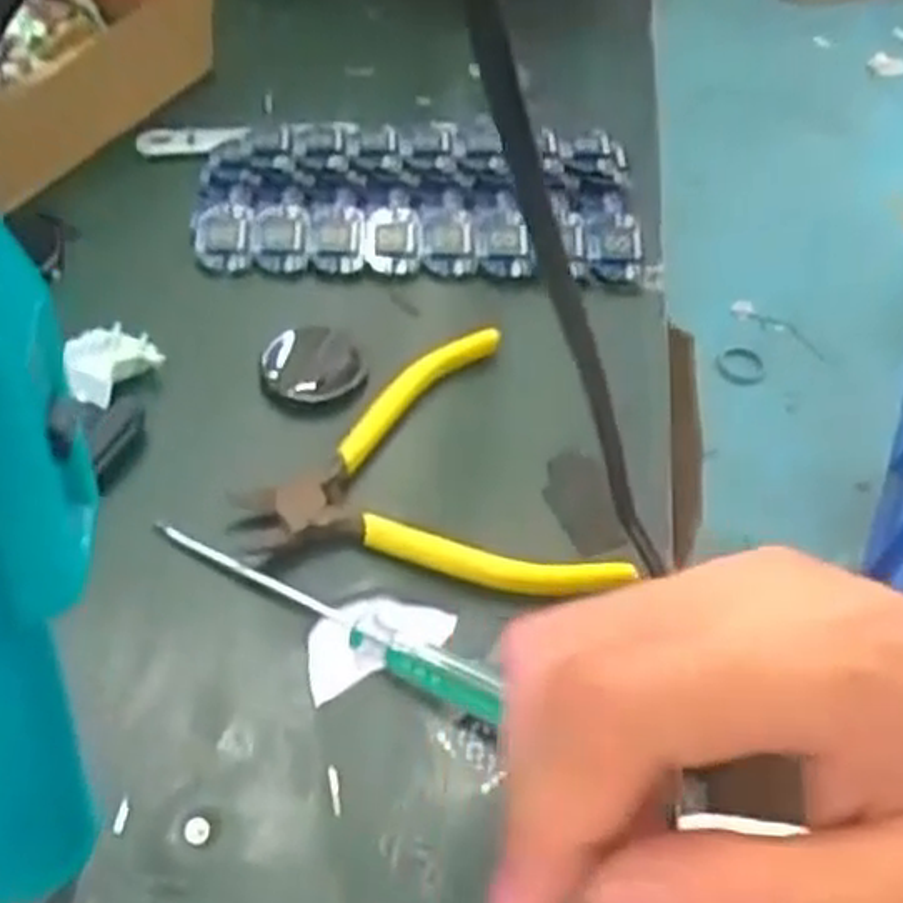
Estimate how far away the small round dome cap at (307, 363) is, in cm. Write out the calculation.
Endpoints: (259, 372), (368, 372)
True size ~ 3.9 cm
Size in the image = 368 - 259 = 109 px
Focal length ~ 1140 px
Depth = focal length * true size / size in the image = 1140 * 3.9 / 109 = 40.8 cm
